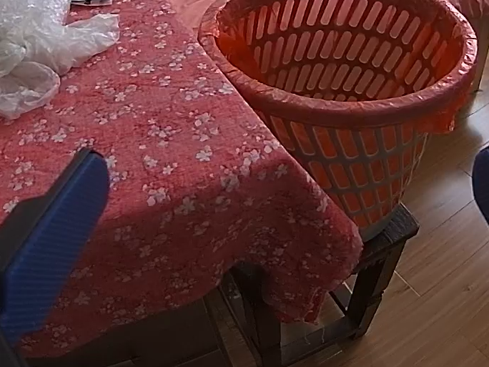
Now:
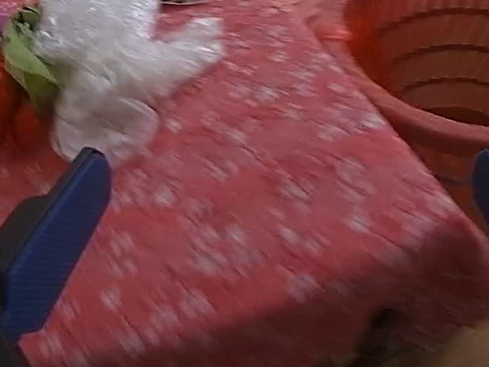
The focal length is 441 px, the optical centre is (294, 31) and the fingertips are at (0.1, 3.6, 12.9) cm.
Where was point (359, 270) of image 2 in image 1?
[199, 186]
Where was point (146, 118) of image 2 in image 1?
[52, 80]
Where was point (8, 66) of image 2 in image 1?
out of view
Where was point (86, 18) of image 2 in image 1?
[12, 5]
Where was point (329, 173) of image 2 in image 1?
[187, 122]
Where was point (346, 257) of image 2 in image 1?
[191, 177]
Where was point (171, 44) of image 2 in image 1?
[77, 29]
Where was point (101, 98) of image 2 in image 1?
[19, 61]
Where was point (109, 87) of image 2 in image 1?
[25, 54]
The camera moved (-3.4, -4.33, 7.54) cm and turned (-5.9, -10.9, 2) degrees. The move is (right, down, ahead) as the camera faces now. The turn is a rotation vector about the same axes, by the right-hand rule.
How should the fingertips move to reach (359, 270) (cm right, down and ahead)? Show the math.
In image 1: (199, 186)
Lens distortion: too large to triangulate
Estimated depth ≈ 18.0 cm
Right of the camera ≈ 3.0 cm
Down from the camera ≈ 11.0 cm
From the fingertips = (right, down, depth) - fingertips = (3.0, 11.0, 18.0) - (0.1, 3.6, 12.9) = (2.9, 7.4, 5.1) cm
Between the fingers? no
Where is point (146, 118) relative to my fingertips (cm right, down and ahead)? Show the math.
In image 1: (52, 80)
Lens distortion: noticeable, but triangulation still works here
Without the rotation = (52, 80) rotated by (5.9, 10.9, -2) degrees = (154, 39)
Shift in y = 39 - 118 = -79 px
Pixels from centre = 39 - 31 = 8 px
Depth = (focal length * move down - pixels from centre * move ahead) / shift = (441 * (-4.33) - 8 * 7.54) / (-79) = (-1909.53 - 60.32) / (-79) = -1969.85 / (-79) = 24.9 cm
Right of the camera ≈ -8.8 cm
Down from the camera ≈ 5.2 cm
From the fingertips = (right, down, depth) - fingertips = (-8.8, 5.2, 24.9) - (0.1, 3.6, 12.9) = (-8.9, 1.6, 12.0) cm
Between the fingers? no
